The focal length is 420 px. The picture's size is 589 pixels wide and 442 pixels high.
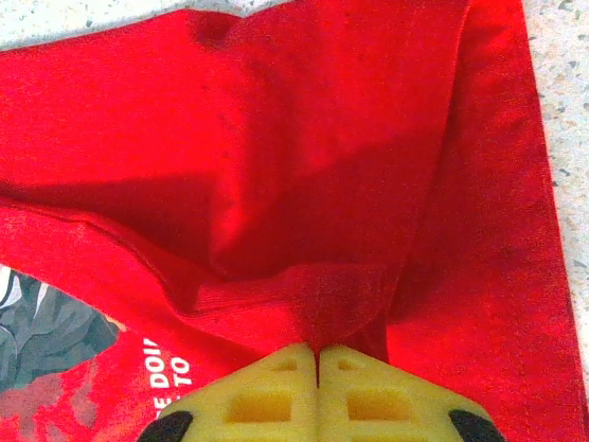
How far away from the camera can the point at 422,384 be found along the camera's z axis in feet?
0.23

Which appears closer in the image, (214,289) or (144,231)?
(214,289)

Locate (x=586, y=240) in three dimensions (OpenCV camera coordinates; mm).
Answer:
(80, 5, 109)

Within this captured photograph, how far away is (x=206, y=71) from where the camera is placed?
144mm

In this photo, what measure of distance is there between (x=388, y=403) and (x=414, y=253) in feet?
0.20

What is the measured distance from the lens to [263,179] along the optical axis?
0.465 feet

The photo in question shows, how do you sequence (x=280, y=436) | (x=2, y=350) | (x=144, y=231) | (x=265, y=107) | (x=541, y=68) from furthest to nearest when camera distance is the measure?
(x=2, y=350), (x=144, y=231), (x=265, y=107), (x=541, y=68), (x=280, y=436)

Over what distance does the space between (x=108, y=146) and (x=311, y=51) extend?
90 millimetres

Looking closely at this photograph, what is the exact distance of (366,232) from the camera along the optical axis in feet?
0.42

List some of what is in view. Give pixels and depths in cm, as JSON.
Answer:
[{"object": "red t-shirt", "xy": [322, 144], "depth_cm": 13.5}]

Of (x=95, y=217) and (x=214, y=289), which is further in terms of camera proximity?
(x=95, y=217)

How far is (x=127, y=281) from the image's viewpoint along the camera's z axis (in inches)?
5.96

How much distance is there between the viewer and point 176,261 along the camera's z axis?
15.0 centimetres

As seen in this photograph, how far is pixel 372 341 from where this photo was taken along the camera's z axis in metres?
0.11

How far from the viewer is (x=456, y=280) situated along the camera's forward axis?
12.2 centimetres

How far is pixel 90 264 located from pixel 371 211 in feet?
0.35

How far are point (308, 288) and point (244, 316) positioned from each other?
0.02 meters

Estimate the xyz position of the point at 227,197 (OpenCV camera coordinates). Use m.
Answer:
(-0.023, -0.008, 0.147)
